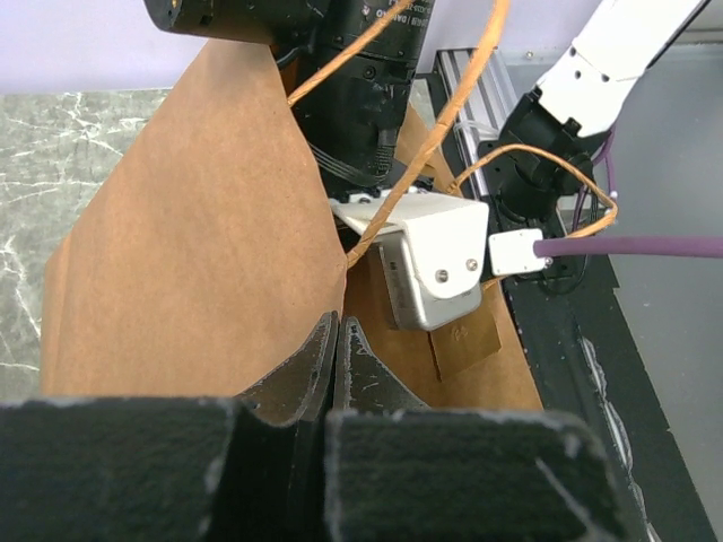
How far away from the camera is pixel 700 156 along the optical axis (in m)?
0.573

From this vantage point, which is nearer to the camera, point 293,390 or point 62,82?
point 293,390

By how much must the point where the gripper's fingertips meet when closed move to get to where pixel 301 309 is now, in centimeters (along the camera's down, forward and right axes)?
(-0.5, 0.8, -1.5)

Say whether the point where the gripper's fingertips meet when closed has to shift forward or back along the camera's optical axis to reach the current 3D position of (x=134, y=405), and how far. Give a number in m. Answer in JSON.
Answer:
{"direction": "back", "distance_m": 0.115}

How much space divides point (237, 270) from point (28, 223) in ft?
1.529

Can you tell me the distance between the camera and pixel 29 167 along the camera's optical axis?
53.9 cm

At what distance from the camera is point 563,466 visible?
3.1 cm

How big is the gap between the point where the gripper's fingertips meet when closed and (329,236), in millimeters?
32

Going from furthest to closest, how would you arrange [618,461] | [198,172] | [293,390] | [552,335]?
[552,335] > [618,461] > [198,172] > [293,390]

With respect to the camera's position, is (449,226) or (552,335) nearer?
(449,226)

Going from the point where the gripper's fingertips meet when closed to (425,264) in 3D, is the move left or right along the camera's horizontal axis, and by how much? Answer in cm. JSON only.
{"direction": "right", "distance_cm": 3.1}

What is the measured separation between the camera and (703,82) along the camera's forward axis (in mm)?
643

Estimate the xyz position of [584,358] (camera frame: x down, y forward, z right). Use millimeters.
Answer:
(84, 436, 223)

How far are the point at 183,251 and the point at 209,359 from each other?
5.3 centimetres

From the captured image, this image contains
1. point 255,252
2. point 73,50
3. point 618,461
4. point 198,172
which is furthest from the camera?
point 73,50

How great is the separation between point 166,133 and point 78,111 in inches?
19.21

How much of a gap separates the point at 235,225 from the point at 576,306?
399 millimetres

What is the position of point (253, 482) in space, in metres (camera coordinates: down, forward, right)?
(0.021, 0.044, -0.011)

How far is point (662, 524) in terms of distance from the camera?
0.370 meters

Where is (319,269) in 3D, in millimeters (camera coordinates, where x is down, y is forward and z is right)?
(-2, 156, -14)

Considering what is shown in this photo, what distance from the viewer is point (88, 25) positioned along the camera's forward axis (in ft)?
1.893

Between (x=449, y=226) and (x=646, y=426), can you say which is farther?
(x=646, y=426)

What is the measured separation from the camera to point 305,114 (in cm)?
20.5

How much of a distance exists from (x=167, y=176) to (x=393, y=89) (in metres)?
0.115

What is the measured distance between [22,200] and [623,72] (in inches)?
24.96

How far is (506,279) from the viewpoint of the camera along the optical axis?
477mm

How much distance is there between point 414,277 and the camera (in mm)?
170
